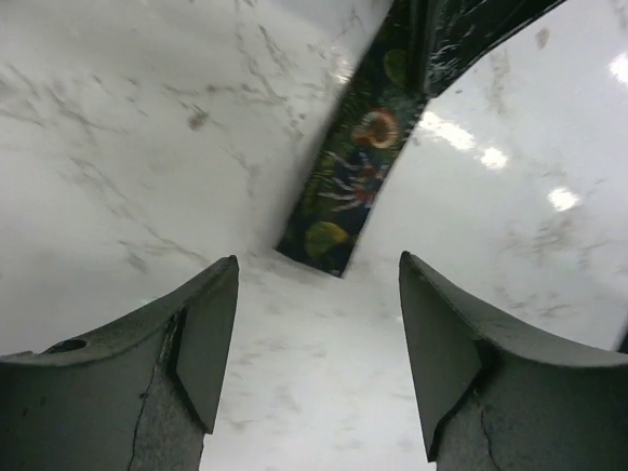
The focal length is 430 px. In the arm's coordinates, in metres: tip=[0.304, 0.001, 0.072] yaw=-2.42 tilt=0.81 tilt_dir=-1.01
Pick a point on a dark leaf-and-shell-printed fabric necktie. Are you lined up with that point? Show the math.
Dark leaf-and-shell-printed fabric necktie: at (376, 115)
Where the gripper would land if lowered vertically: (301, 245)
Gap right in the image ≈ 0.037 m
Gap up in the image ≈ 0.060 m
Image right, in the arm's axes = (cos(yaw), sin(yaw)) = (cos(-2.42), sin(-2.42)) = (-0.751, -0.661)
Image up, in the arm's axes = (-sin(yaw), cos(yaw)) = (0.661, -0.751)
Move = gap right × image right + gap up × image up = 0.037 × (-0.751, -0.661) + 0.060 × (0.661, -0.751) = (0.012, -0.070) m
Goal = tip + move = (0.304, 0.001) + (0.012, -0.070) = (0.316, -0.069) m
Length of the move = √(0.012² + (-0.070)²) = 0.071 m
Lined up (within 0.02 m)? 0.071 ≥ 0.02, so no
